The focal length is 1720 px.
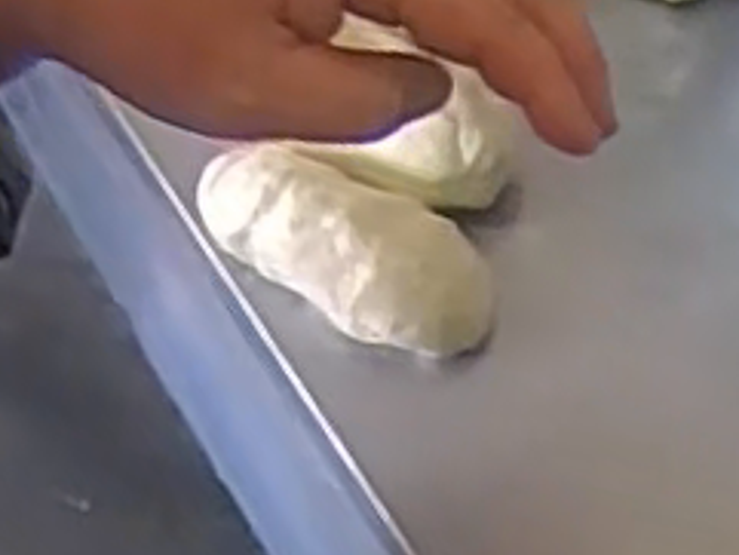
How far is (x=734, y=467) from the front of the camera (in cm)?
59.7

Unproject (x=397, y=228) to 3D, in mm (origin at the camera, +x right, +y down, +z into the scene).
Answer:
(10, -17, 587)

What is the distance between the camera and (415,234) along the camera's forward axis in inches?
23.13

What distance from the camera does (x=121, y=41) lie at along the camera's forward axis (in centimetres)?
39.4

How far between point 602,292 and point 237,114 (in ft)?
0.820

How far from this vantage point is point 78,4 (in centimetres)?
39.4

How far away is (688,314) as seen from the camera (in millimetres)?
613

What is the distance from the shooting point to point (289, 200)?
23.07 inches

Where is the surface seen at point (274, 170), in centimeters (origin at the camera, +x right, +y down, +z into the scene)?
(-3.2, -3.7, 59.8)

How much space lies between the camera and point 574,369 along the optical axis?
60.6 centimetres

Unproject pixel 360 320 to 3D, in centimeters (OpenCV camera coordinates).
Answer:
(-0.3, 1.4, 58.4)

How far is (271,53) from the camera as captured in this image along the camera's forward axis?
1.278ft

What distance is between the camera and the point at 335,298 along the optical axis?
0.582 metres
